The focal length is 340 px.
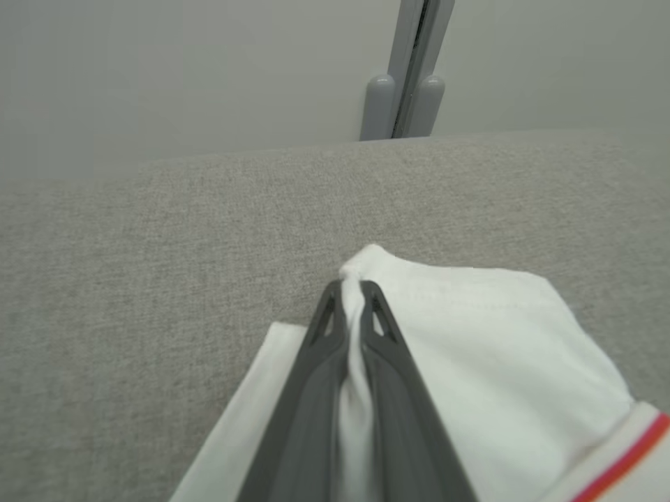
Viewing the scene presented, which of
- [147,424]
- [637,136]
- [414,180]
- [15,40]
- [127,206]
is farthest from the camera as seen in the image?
[15,40]

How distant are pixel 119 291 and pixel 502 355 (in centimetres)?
12.8

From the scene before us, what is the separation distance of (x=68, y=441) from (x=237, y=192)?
0.101m

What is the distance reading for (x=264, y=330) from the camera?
0.360ft

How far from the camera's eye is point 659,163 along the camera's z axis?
19.9cm

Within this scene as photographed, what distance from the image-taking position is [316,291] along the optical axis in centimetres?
12.0

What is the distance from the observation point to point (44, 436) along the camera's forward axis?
8.8 centimetres

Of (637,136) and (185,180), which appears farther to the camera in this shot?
(637,136)

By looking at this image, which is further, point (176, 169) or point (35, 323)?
point (176, 169)

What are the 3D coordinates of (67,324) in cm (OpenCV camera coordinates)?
(-8.2, 2.3, 10.8)

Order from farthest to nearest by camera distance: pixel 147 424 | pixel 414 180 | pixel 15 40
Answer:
pixel 15 40, pixel 414 180, pixel 147 424

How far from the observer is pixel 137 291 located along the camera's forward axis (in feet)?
0.382

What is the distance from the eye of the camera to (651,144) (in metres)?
0.215

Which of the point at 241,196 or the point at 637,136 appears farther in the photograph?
the point at 637,136

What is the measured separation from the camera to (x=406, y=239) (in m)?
0.138

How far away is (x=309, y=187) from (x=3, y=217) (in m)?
0.118

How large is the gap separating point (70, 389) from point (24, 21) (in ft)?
1.289

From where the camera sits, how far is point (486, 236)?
0.142 meters

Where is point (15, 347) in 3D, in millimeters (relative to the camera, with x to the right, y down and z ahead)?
(-94, 28, 103)

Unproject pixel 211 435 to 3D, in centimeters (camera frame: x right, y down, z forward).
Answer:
(-3.2, 4.9, 8.9)

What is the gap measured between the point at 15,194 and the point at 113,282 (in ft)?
0.224

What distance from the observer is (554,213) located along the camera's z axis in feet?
0.509

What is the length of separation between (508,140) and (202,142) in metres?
0.384
